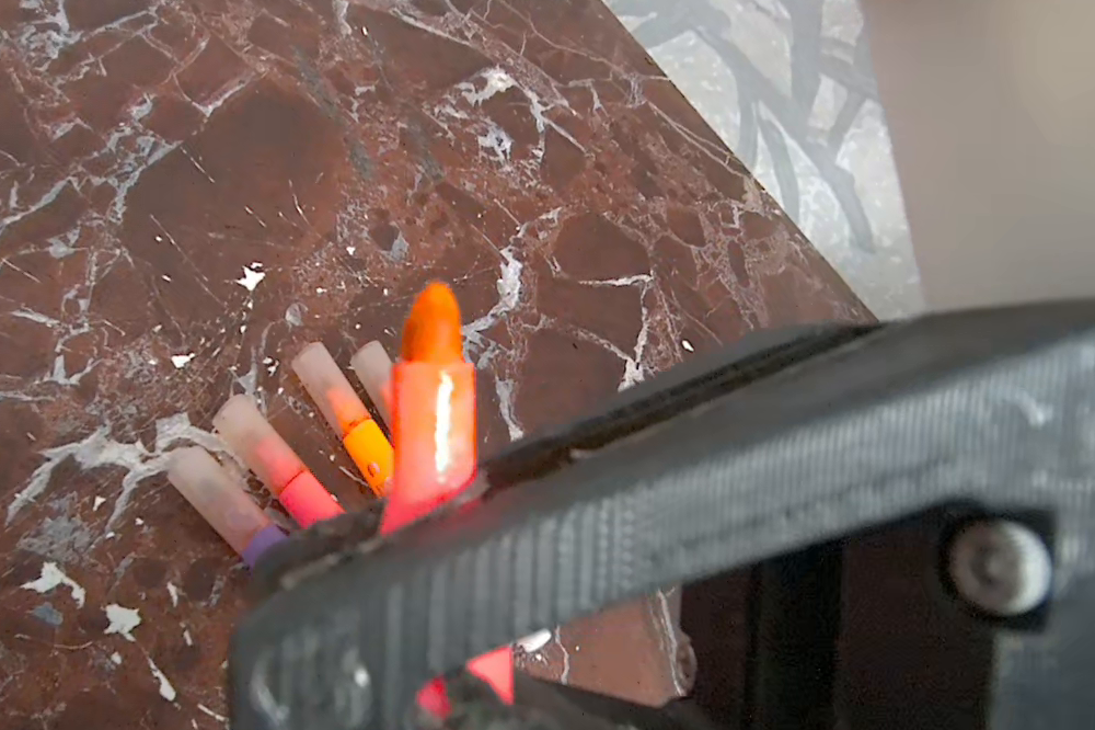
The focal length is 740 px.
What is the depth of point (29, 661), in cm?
21.6
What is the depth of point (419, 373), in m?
0.084
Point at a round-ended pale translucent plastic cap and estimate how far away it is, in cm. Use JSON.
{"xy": [314, 365], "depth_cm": 29.3}
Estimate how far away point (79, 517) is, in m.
0.239
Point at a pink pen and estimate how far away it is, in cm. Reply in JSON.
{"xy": [241, 425], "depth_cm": 26.8}
